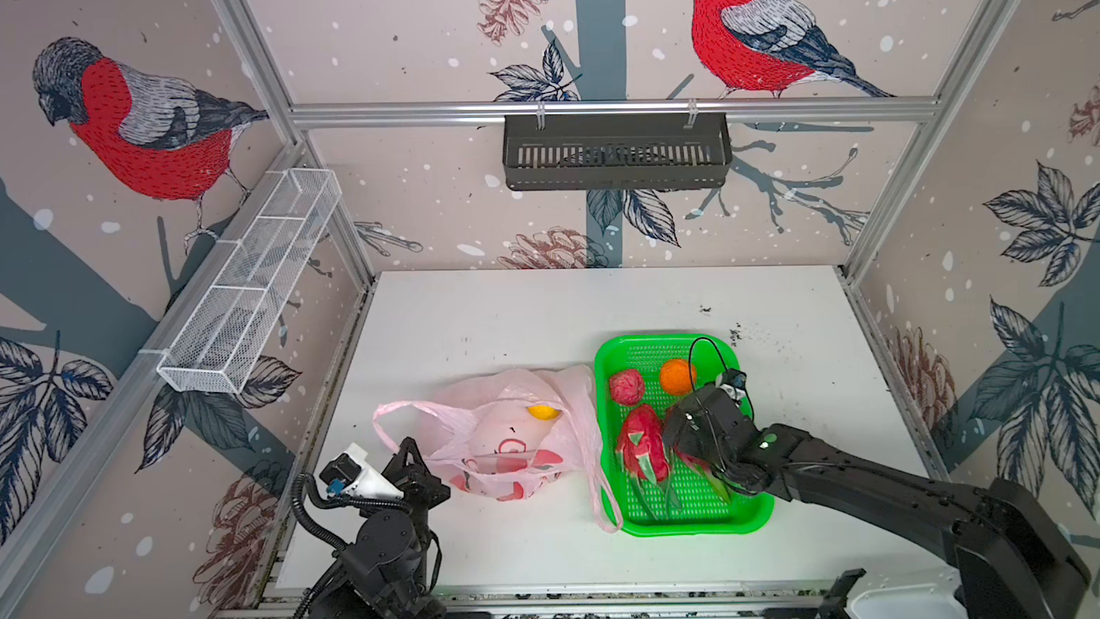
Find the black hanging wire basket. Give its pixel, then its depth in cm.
(569, 152), 110.3 cm
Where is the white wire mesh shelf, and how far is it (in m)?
(244, 286), 0.795 m
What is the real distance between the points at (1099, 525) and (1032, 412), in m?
0.163
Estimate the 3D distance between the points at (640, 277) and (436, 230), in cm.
50.1
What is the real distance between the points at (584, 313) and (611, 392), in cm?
26.8
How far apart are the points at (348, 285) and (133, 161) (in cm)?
60.2
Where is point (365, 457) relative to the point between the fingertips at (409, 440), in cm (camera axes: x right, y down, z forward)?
-1.8, -0.3, -10.3
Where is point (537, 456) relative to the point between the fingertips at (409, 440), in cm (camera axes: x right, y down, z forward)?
17.0, 5.8, 12.9
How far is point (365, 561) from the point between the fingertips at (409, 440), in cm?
22.7
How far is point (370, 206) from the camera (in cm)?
114.4
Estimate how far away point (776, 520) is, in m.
0.784
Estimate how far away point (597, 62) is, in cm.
93.5
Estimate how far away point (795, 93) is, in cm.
96.5
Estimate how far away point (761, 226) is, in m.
1.214
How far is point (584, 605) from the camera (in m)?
0.799
